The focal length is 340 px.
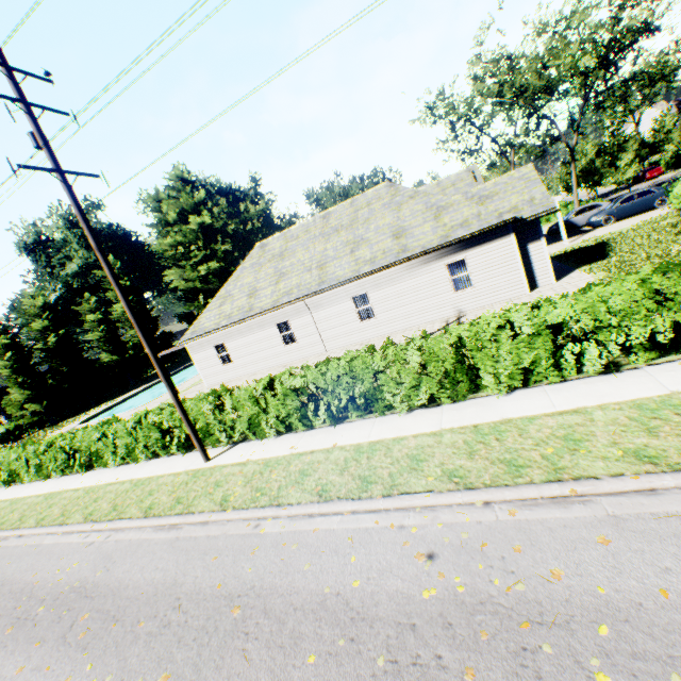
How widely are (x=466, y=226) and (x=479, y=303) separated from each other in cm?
364

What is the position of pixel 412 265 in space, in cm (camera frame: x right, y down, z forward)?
(351, -367, 1666)

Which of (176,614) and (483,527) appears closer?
(483,527)

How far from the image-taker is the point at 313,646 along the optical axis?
416cm

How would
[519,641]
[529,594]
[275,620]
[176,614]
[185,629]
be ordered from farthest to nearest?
[176,614], [185,629], [275,620], [529,594], [519,641]

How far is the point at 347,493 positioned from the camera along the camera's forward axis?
6.56 metres

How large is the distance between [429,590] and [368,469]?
9.26ft

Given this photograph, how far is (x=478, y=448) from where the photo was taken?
251 inches

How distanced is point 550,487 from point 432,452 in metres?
2.20

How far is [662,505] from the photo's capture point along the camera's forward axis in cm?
421

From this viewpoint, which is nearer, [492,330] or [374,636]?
[374,636]

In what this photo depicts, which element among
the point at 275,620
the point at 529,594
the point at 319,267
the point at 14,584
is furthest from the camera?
the point at 319,267

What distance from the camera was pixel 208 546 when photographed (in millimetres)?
6797

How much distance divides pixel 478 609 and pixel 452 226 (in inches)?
597

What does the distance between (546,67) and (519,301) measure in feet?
125

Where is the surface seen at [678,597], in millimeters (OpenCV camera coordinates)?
(3290, 2503, 3316)

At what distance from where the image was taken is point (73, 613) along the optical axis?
6.38 metres

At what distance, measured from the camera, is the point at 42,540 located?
9977 millimetres

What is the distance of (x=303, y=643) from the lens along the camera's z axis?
4246 millimetres

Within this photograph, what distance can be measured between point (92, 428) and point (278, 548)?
42.3 feet

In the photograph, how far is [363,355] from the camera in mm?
8867

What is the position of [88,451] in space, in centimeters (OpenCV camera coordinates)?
(-1030, 455, 1394)

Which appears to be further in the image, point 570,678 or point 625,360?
point 625,360
